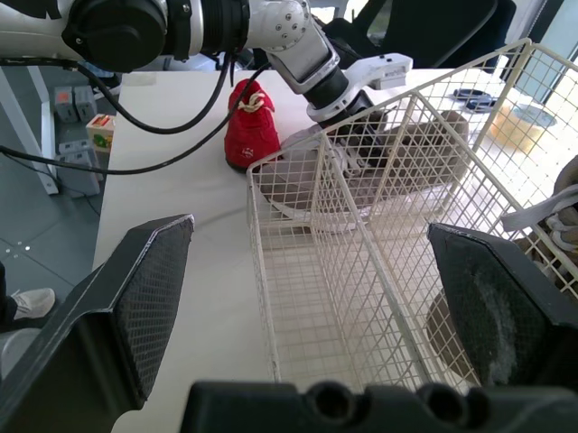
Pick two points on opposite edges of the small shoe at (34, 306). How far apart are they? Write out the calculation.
Actual span ≈ 7.4 cm
Opposite edges: (33, 290), (35, 317)
Apparent span = √((35 − 33)² + (317 − 290)²) = 27 px
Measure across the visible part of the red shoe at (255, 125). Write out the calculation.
Actual span ≈ 6.2 cm
Opposite edges: (227, 130), (274, 122)
Apparent span = √((274 − 227)² + (130 − 122)²) = 48 px
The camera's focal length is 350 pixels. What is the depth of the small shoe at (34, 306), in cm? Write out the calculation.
Distance = focal length × actual span ÷ apparent span = 350 × 7.4 ÷ 27 = 95.9 cm
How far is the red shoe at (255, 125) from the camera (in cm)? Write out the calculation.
Distance = focal length × actual span ÷ apparent span = 350 × 6.2 ÷ 48 = 45.2 cm
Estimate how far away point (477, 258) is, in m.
0.076
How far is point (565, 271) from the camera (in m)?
0.159
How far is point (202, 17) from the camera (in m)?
0.282
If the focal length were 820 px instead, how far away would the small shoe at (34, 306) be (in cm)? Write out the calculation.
Distance = focal length × actual span ÷ apparent span = 820 × 7.4 ÷ 27 = 224.7 cm
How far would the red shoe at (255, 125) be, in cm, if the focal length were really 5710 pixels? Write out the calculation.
Distance = focal length × actual span ÷ apparent span = 5710 × 6.2 ÷ 48 = 737.5 cm
